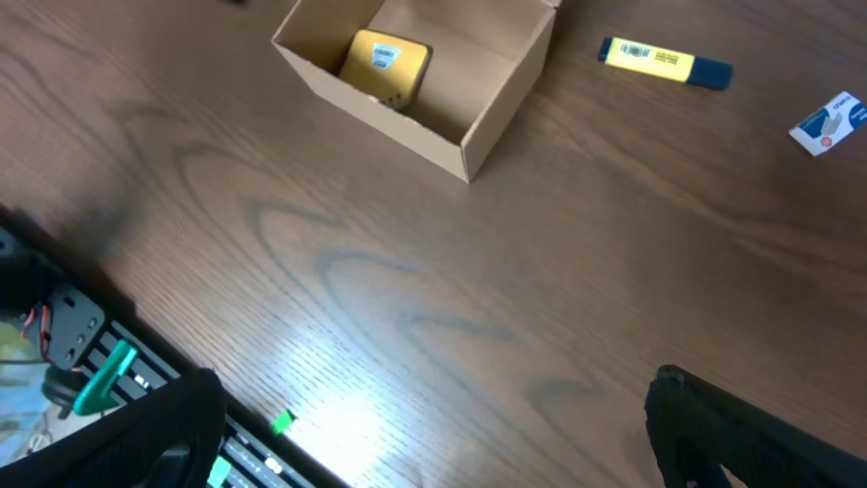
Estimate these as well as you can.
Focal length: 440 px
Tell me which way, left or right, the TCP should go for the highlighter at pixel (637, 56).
Right
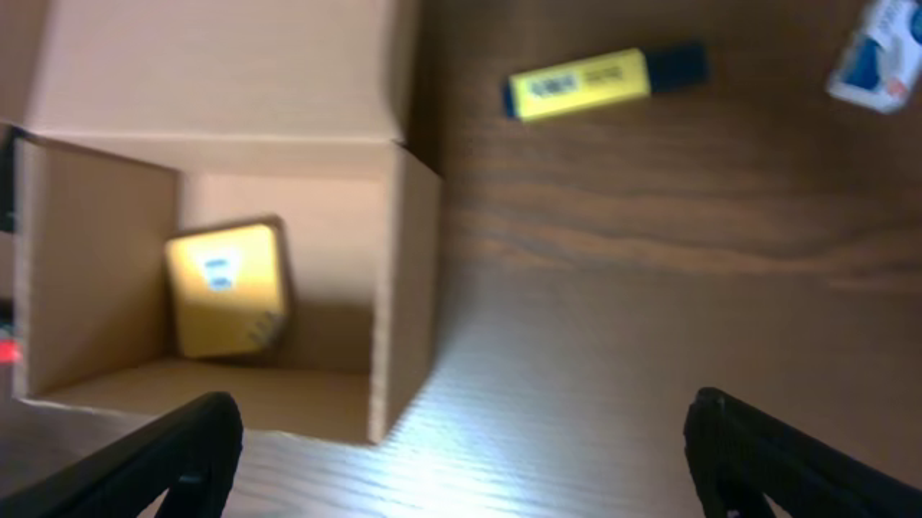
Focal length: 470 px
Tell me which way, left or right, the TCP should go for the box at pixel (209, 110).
Left
